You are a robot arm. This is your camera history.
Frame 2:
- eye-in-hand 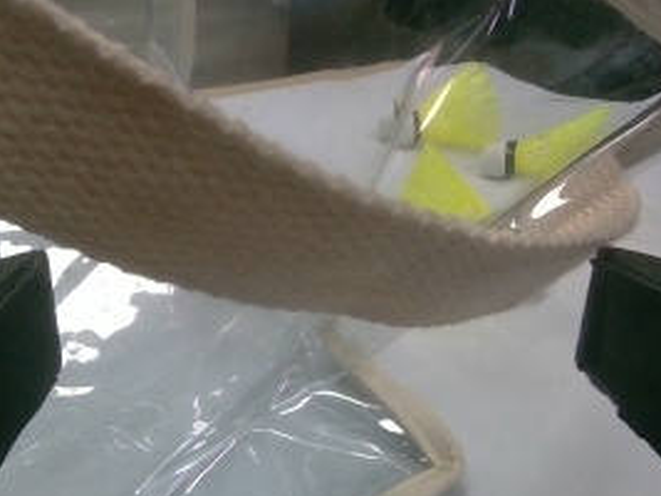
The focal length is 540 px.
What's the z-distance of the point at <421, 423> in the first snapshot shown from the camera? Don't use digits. One hundred eighty-two millimetres
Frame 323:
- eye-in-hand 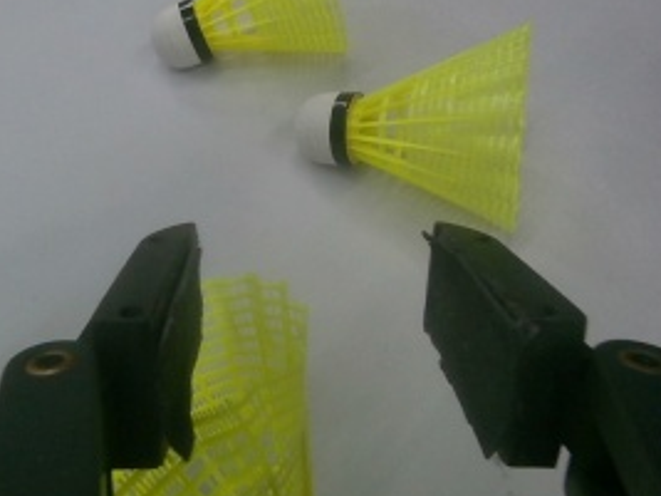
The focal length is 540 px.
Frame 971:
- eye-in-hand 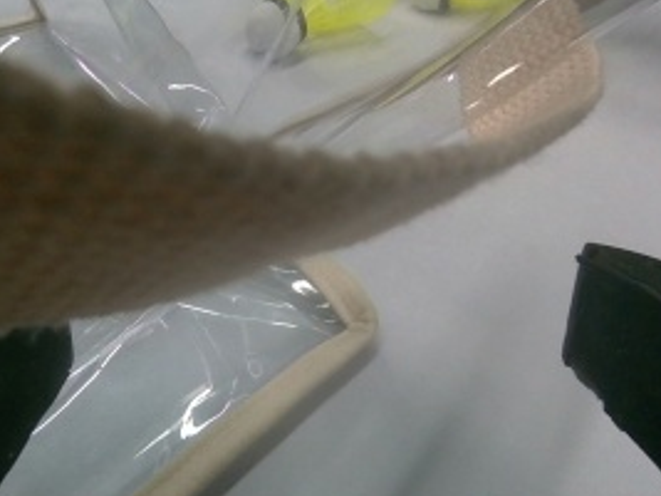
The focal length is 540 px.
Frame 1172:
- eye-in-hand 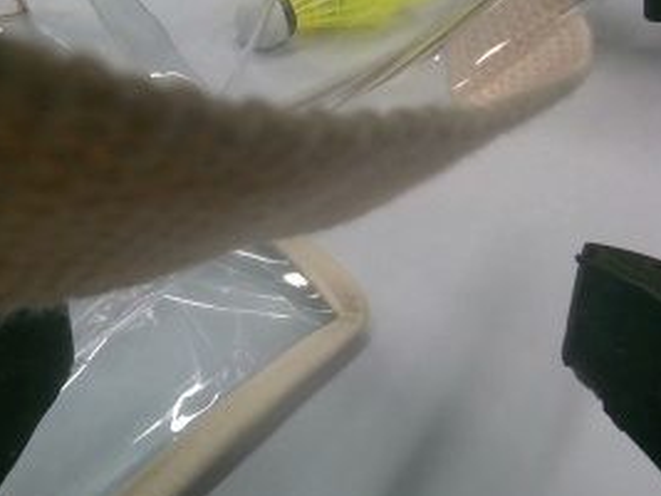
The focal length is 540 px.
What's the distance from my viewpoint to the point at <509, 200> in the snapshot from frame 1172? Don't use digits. Two hundred twenty-seven millimetres
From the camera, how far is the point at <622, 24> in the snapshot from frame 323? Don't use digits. Two hundred sixty-seven millimetres
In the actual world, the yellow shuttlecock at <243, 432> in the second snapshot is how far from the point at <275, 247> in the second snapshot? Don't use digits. Sixty-six millimetres
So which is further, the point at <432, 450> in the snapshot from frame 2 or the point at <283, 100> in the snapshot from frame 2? The point at <283, 100> in the snapshot from frame 2
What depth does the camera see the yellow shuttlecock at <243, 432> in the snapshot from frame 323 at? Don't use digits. One hundred forty-five millimetres
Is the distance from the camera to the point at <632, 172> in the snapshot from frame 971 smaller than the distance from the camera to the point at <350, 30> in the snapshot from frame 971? Yes
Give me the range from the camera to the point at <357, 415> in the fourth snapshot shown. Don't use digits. One hundred fifty-two millimetres
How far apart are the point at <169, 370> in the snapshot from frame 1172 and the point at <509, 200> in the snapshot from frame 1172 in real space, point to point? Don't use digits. One hundred fifty-one millimetres
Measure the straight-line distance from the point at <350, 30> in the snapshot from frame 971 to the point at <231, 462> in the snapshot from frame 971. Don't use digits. Two hundred fifty-seven millimetres
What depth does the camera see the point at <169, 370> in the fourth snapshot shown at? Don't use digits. One hundred forty-five millimetres
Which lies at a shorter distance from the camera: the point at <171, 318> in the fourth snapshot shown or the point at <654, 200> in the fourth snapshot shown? The point at <171, 318> in the fourth snapshot shown
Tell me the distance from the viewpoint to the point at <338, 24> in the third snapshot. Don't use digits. Two hundred ninety-eight millimetres
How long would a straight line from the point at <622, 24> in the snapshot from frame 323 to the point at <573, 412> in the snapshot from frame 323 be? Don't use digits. Two hundred fifty-one millimetres
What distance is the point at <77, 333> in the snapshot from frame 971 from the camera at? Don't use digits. One hundred fifty millimetres
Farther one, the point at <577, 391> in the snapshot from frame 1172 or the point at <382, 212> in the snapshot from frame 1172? The point at <382, 212> in the snapshot from frame 1172
